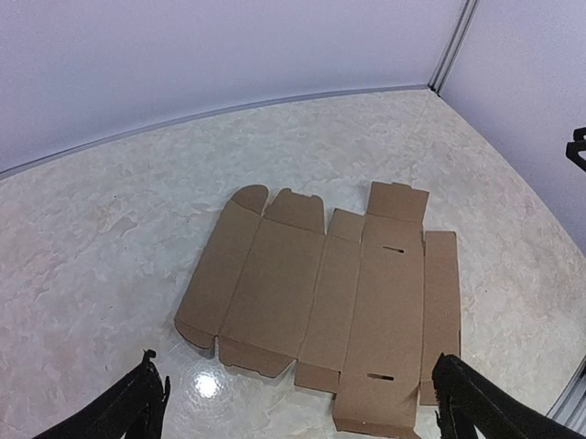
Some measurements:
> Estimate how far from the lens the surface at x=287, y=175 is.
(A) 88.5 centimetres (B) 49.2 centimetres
(B)
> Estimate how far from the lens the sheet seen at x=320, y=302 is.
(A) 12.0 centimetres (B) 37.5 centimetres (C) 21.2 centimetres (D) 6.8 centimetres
(B)
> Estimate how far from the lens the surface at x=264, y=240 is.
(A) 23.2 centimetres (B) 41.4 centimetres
(B)
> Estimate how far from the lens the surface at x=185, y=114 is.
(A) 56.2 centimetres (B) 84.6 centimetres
(A)
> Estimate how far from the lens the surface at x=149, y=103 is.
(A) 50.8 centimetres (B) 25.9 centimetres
(A)
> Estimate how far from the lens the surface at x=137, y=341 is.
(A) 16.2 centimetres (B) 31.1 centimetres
(B)
